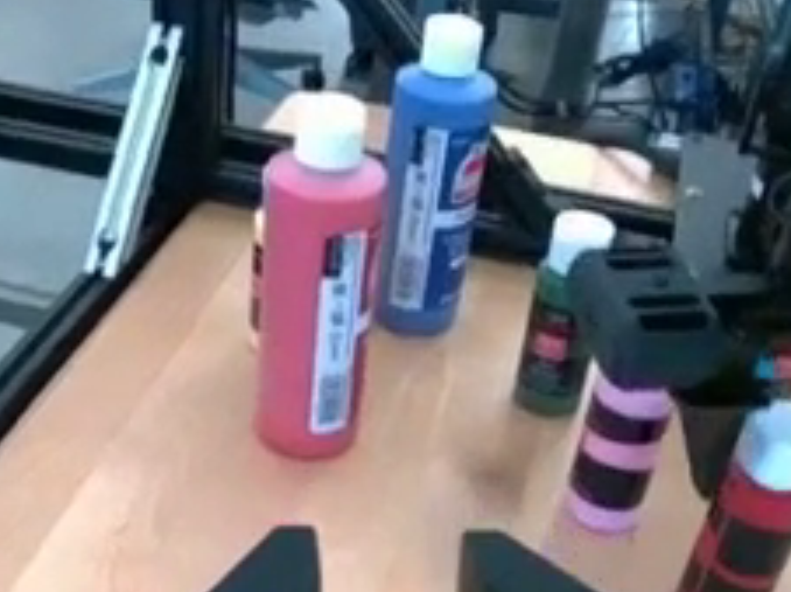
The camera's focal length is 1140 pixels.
1. What depth would a depth sensor at the camera report for the pink bottle?
A) 640 mm
B) 454 mm
C) 903 mm
D) 322 mm
B
2. What depth would a depth sensor at the camera report for the cap at (x=782, y=432)?
A) 399 mm
B) 137 mm
C) 234 mm
D) 80 mm
A
3. Let me know whether the pink bottle exceeds 20 mm in width.
A) No
B) Yes
B
